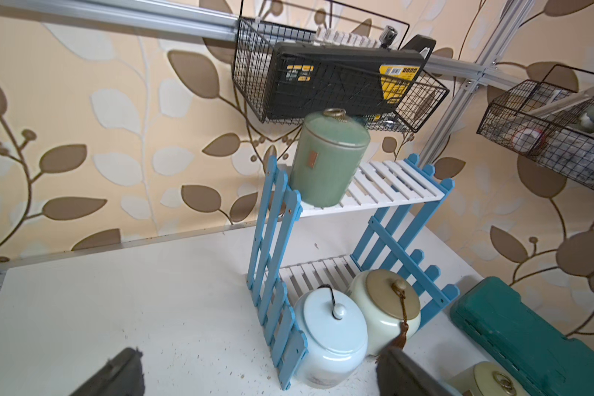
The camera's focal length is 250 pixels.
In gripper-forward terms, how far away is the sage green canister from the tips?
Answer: about 20.8 centimetres
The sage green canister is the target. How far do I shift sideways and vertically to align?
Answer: 7.6 centimetres right; 3.8 centimetres up
